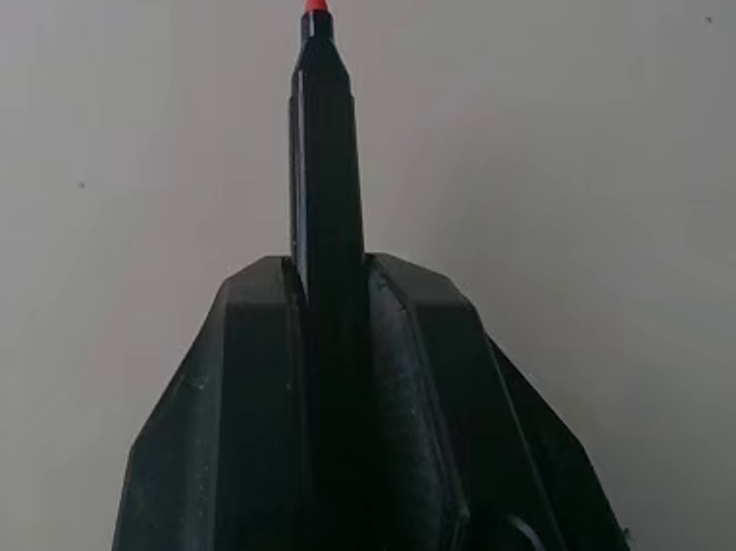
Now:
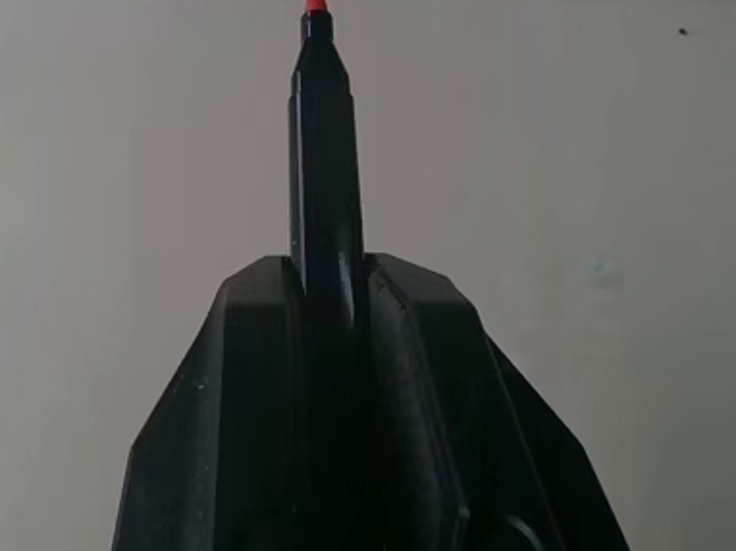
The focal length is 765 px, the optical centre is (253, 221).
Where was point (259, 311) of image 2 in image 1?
on the gripper
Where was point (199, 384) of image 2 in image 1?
on the gripper
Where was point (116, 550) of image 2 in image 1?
on the gripper
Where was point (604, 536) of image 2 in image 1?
on the gripper
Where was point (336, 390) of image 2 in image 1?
on the gripper
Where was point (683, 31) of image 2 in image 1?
out of view
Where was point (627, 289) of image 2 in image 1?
out of view
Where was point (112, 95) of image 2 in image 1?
out of view
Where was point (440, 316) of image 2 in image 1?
on the gripper
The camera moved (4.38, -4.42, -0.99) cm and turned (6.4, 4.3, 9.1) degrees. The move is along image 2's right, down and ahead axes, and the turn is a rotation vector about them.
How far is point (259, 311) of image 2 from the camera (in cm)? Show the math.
In image 1: it moves with the camera, so can't triangulate
Depth by eye ≈ 7.5 cm
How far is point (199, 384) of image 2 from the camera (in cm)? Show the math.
In image 1: it moves with the camera, so can't triangulate
Depth by eye ≈ 6.9 cm
